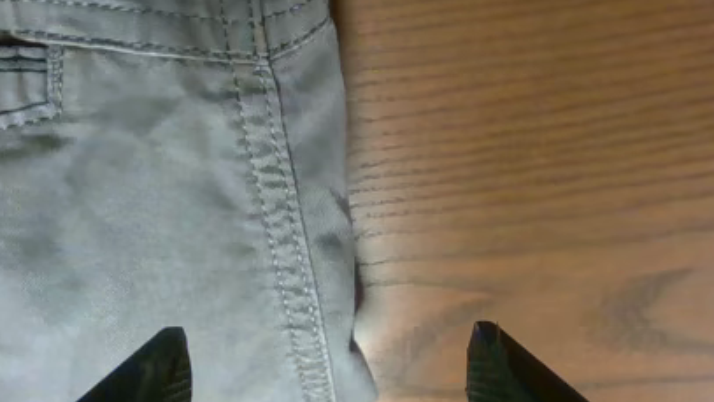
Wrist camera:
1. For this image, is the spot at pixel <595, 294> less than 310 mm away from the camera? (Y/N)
Y.
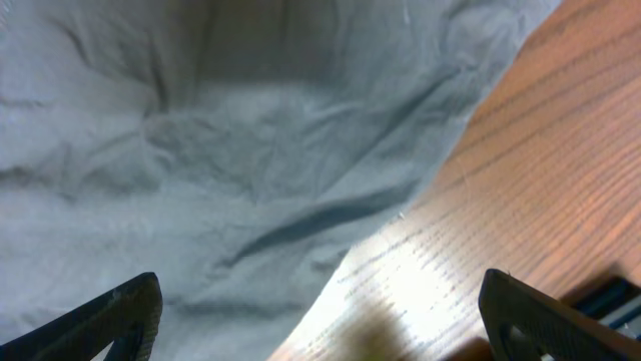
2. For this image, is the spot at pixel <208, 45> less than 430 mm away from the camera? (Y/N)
Y.
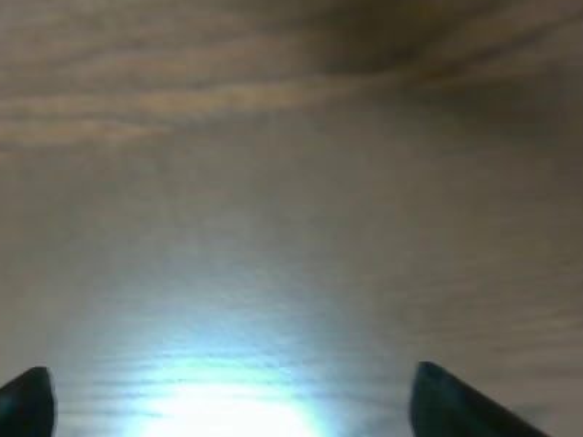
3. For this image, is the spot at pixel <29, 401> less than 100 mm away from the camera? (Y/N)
Y.
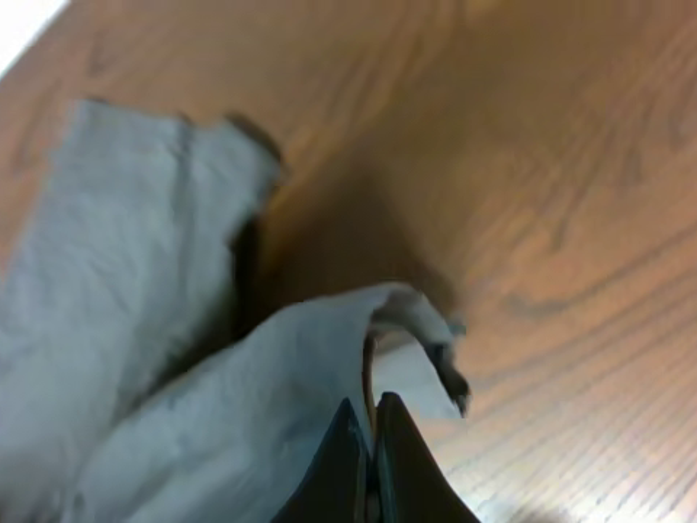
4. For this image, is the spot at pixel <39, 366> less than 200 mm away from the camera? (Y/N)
N.
